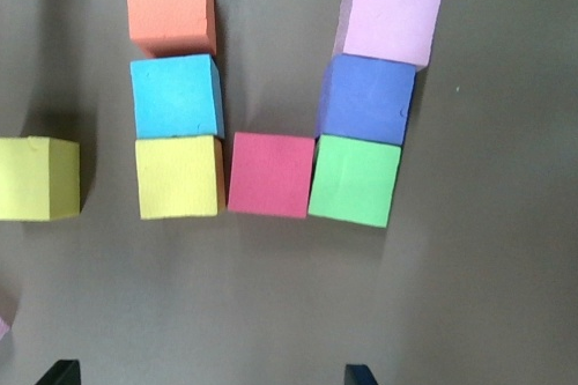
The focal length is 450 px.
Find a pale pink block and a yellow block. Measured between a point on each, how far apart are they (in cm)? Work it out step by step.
Pale pink block: pixel (388, 16), depth ≈ 31.8 cm
Yellow block: pixel (26, 174), depth ≈ 34.5 cm
Difference in the image plane ≈ 29.3 cm
Depth difference = 34.5 − 31.8 = 2.7 cm
Total distance = √(difference in the image plane² + depth difference²) = √(29.3² + 2.7²) = 29.4 cm
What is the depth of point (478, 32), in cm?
37.1
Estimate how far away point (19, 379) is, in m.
0.427
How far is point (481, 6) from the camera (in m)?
0.369
